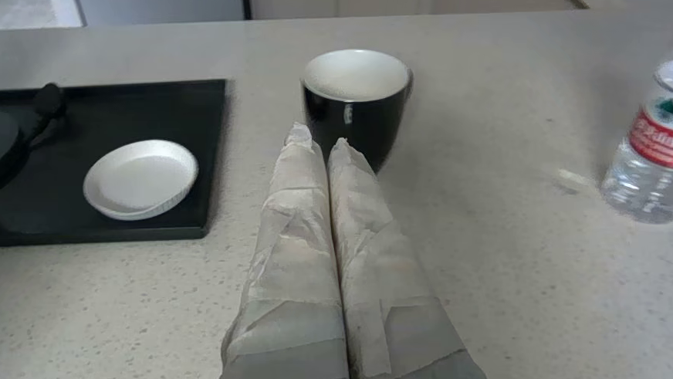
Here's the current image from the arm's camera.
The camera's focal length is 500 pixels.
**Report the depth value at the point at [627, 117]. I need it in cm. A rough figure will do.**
Approximately 54 cm.

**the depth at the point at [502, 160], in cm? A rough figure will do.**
Roughly 49 cm from the viewpoint.

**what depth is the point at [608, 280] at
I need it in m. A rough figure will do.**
0.39 m or so.

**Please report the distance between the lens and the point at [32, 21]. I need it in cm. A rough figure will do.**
Its depth is about 304 cm.

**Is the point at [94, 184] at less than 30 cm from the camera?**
nope

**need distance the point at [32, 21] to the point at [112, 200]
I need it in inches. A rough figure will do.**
Approximately 132 in.

